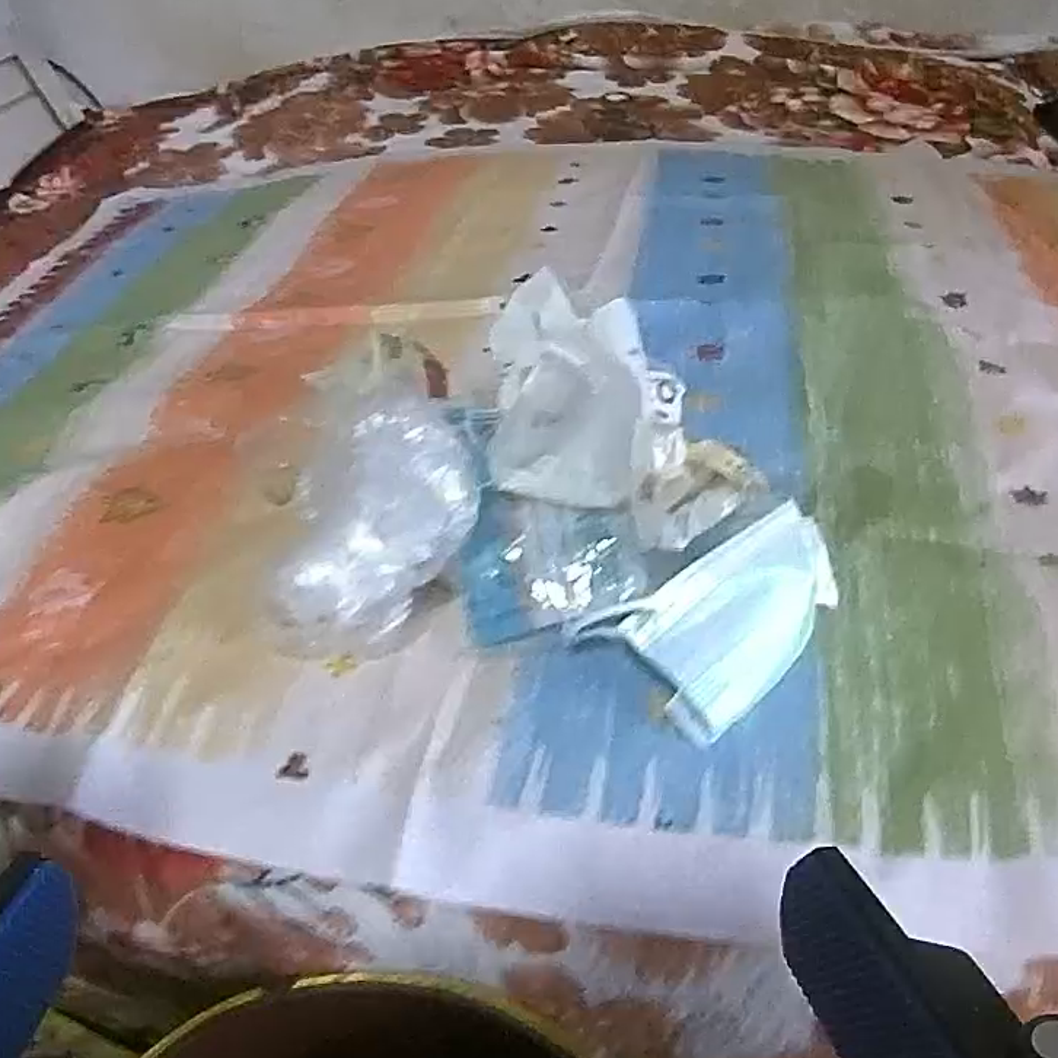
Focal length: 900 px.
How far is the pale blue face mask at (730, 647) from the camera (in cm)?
34.6
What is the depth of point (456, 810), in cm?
33.0
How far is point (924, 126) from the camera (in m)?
0.821
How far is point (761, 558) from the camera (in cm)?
32.7
